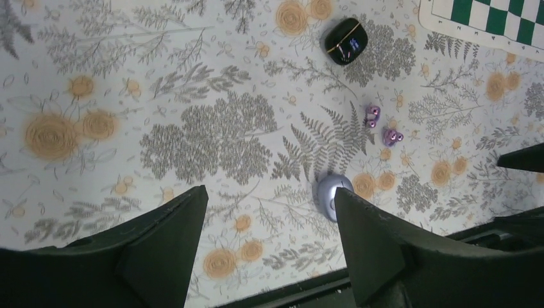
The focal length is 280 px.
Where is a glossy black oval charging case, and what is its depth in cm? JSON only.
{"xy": [346, 40], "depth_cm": 32.2}
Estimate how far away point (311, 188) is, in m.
0.36
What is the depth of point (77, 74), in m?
0.26
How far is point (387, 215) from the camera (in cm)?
10.0
